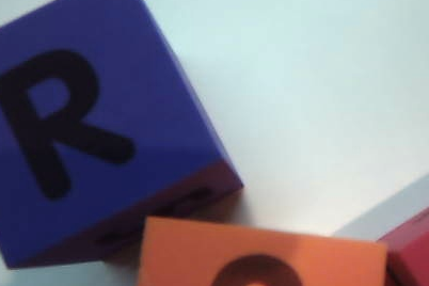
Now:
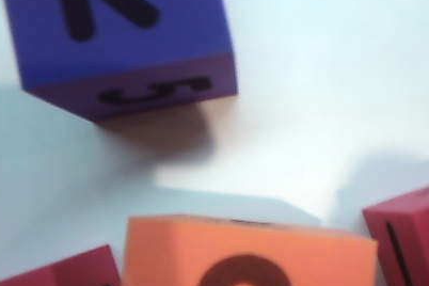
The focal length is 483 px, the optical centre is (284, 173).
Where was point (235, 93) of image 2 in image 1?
[240, 187]
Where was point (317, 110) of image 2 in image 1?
[332, 179]
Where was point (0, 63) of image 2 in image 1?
out of view
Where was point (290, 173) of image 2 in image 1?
hidden
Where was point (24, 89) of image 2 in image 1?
[12, 268]
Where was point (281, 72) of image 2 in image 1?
[282, 150]
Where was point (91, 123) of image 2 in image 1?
[100, 262]
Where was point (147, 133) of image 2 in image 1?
hidden
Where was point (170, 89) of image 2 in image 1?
[170, 209]
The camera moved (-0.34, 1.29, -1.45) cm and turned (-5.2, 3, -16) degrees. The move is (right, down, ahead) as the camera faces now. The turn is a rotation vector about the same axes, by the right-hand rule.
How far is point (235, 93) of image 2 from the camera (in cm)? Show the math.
In image 1: (240, 187)
Lens distortion: small
Corrected for the turn = (240, 187) rotated by (5.2, -3, 16) degrees = (218, 127)
Shift in y = 127 - 93 = 34 px
Pixels from centre = 127 - 173 = -46 px
Depth = (focal length * move down - pixels from centre * move ahead) / shift = (483 * 1.29 - (-46) * (-1.45)) / 34 = (623.07 - 66.7) / 34 = 556.37 / 34 = 16.4 cm
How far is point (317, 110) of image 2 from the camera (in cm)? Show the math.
In image 1: (332, 179)
Lens distortion: small
Corrected for the turn = (332, 179) rotated by (5.2, -3, 16) degrees = (310, 145)
Shift in y = 145 - 110 = 35 px
Pixels from centre = 145 - 173 = -28 px
Depth = (focal length * move down - pixels from centre * move ahead) / shift = (483 * 1.29 - (-28) * (-1.45)) / 35 = (623.07 - 40.6) / 35 = 582.47 / 35 = 16.6 cm
